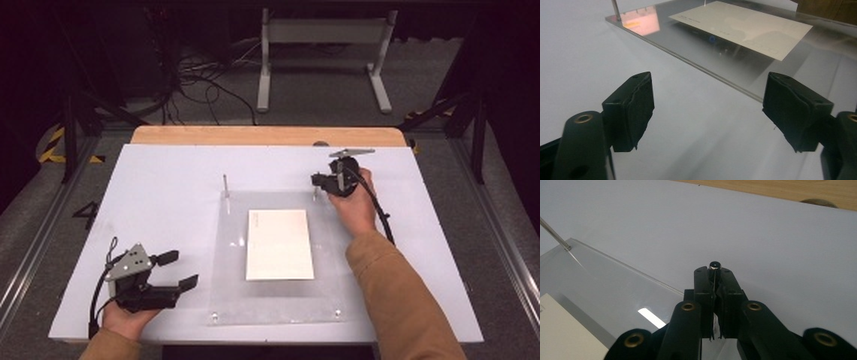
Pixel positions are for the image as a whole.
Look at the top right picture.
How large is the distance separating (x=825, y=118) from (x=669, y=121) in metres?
0.118

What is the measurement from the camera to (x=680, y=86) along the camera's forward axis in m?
0.184

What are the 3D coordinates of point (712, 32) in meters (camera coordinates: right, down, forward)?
(0.024, -0.097, 0.274)

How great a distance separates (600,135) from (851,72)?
0.351 m

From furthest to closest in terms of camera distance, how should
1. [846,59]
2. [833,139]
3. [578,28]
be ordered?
[846,59] → [578,28] → [833,139]

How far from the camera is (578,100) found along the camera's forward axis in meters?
0.152

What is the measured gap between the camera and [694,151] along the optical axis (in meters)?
0.138

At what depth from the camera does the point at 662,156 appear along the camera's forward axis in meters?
0.132

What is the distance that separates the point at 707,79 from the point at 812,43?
0.242 metres

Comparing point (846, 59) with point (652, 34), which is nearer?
point (652, 34)

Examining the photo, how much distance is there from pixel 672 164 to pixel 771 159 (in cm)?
8.6

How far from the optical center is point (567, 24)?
0.227 metres

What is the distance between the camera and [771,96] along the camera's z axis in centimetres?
9.4

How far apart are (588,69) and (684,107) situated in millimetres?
115

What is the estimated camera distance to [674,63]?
20.7 cm

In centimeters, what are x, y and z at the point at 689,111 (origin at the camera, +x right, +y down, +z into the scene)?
(-0.9, 2.2, 16.4)

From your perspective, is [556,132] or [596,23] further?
[596,23]

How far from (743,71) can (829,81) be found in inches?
5.22

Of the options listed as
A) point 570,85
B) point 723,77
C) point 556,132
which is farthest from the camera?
point 723,77

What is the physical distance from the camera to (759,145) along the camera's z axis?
151 millimetres

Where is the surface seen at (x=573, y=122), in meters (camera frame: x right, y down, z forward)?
(-0.051, 0.013, 0.066)

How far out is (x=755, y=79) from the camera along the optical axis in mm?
211

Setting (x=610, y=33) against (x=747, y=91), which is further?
(x=610, y=33)
